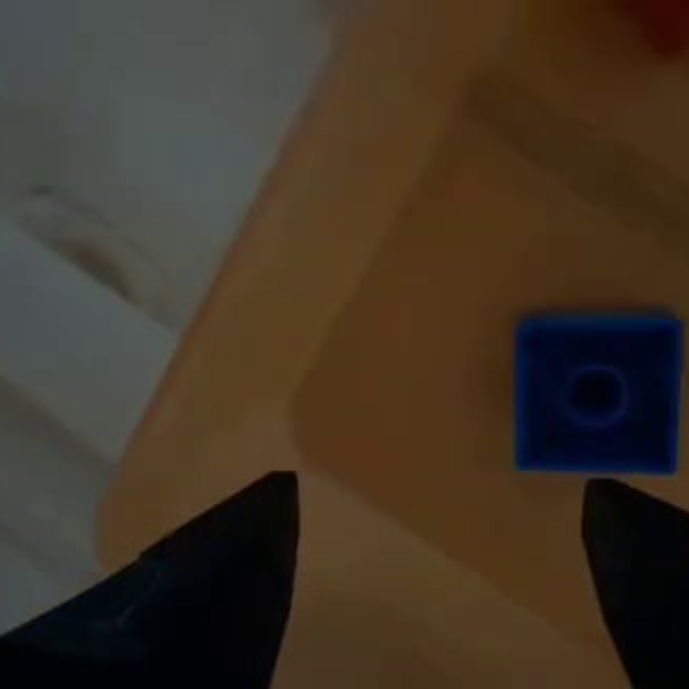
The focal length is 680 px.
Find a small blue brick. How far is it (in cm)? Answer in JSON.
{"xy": [595, 360], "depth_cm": 13.6}
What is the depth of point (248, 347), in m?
0.174
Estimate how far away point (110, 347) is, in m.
0.182
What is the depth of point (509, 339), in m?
0.159
